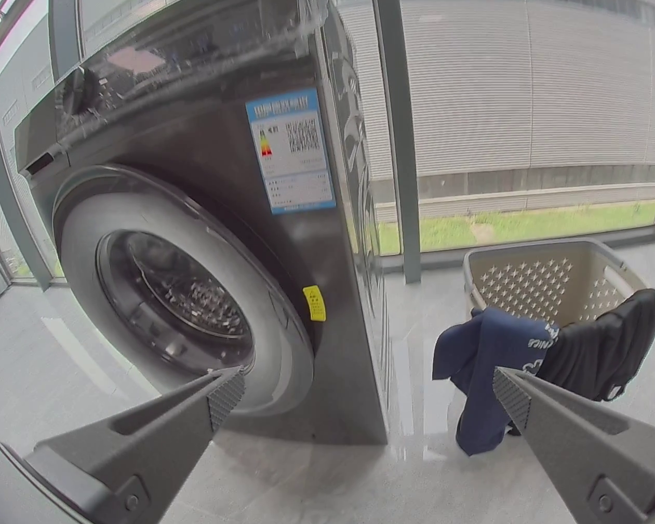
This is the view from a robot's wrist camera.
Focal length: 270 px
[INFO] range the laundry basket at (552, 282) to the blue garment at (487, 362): 38.5 cm
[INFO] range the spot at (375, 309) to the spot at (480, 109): 88.1 cm
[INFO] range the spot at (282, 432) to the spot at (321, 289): 48.1 cm
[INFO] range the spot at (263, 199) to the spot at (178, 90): 13.7 cm
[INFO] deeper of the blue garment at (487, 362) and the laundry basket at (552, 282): the laundry basket
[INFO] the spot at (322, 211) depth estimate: 26.2 cm
